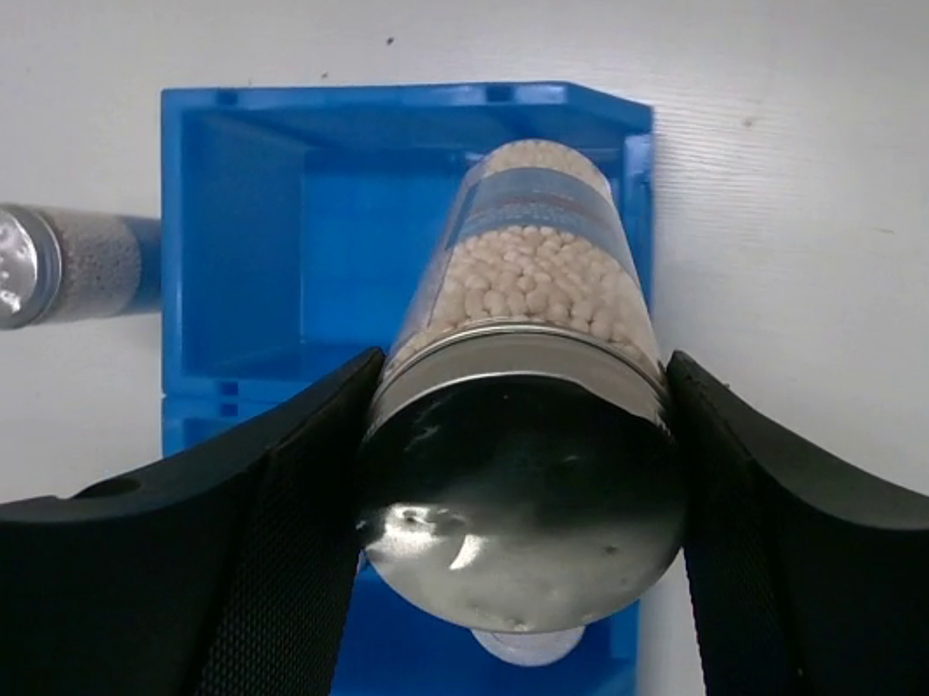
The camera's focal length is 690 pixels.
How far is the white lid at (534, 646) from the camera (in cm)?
33.0
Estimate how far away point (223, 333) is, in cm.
36.4
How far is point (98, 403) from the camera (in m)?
0.473
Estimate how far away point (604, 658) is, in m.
0.364
